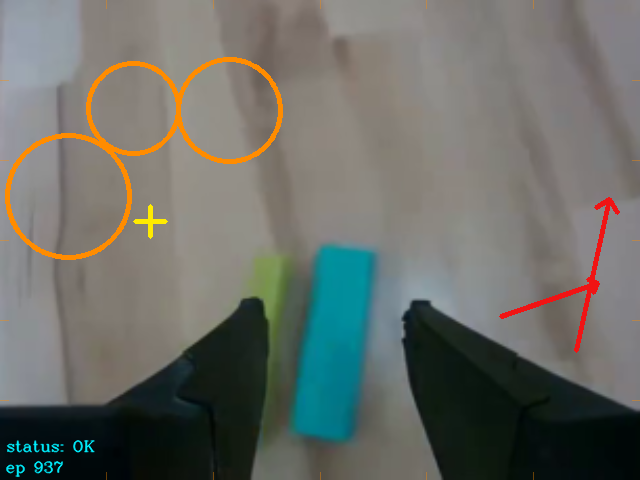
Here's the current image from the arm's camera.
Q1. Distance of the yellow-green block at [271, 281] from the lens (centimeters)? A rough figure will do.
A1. Roughly 17 centimetres from the viewpoint.

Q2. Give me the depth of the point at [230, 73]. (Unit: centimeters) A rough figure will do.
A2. Roughly 22 centimetres from the viewpoint.

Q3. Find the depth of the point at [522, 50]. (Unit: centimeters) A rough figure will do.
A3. Roughly 23 centimetres.

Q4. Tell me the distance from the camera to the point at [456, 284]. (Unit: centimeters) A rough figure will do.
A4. Maybe 19 centimetres.

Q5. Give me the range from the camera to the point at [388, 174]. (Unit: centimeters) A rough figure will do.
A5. I'd estimate 21 centimetres.

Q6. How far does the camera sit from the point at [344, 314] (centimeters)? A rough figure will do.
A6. It's roughly 17 centimetres from the lens.

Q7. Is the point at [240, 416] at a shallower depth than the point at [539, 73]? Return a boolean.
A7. True

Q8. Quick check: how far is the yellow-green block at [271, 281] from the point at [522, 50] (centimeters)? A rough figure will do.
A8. Around 18 centimetres, point to point.

